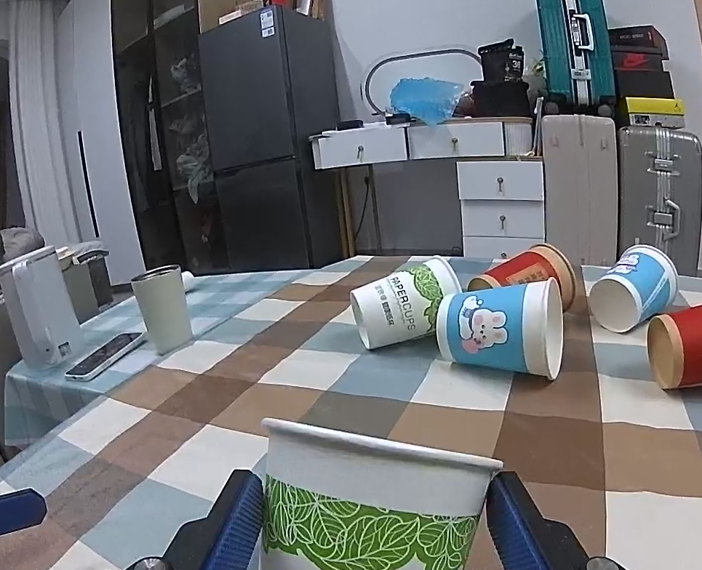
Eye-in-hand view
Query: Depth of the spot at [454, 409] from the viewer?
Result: Approximately 0.28 metres.
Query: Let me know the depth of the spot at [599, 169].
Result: Estimated at 1.52 metres.
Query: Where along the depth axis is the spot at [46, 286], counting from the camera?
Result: Maybe 0.72 metres.
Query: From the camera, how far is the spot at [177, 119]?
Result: 2.37 metres.
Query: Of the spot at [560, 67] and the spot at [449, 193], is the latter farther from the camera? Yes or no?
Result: Yes.
